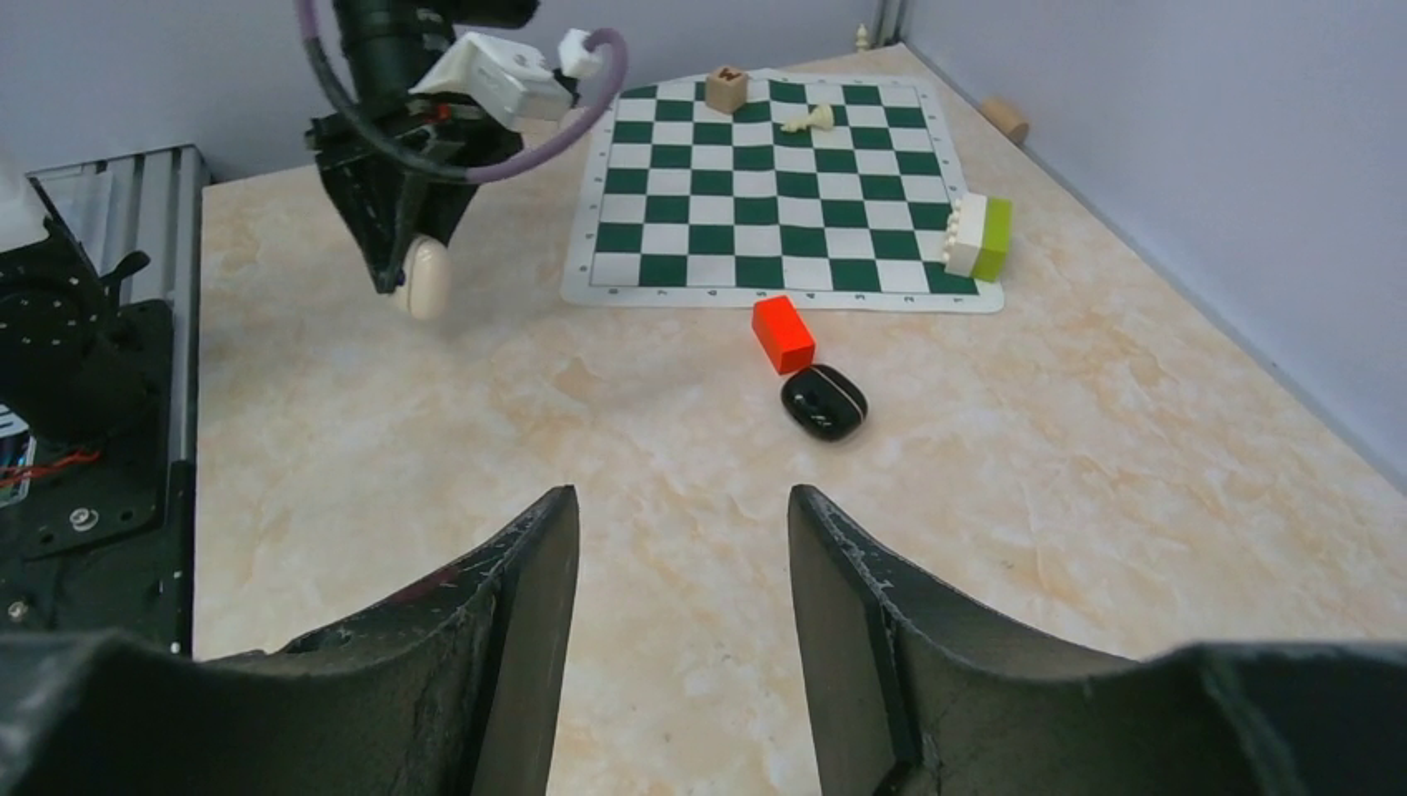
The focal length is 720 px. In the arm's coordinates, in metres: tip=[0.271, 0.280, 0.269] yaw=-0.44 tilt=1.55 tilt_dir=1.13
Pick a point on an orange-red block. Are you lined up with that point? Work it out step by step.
Orange-red block: pixel (778, 327)
Spot straight below the gripper: (671, 775)
Error right in the picture ≈ 0.066 m
Error up in the picture ≈ 0.270 m
Picture right, in the arm's axes = (cos(yaw), sin(yaw)) = (cos(-0.44), sin(-0.44)) = (0.905, -0.426)
Picture up, in the arm's axes = (-sin(yaw), cos(yaw)) = (0.426, 0.905)
Move = error right * picture right + error up * picture up = 0.066 * (0.905, -0.426) + 0.270 * (0.426, 0.905) = (0.175, 0.216) m
Goal = tip + move = (0.271, 0.280) + (0.175, 0.216) = (0.446, 0.496) m
Length of the move = sqrt(0.175^2 + 0.216^2) = 0.278 m
Lined up (within 0.02 m)? 0.278 >= 0.02, so no
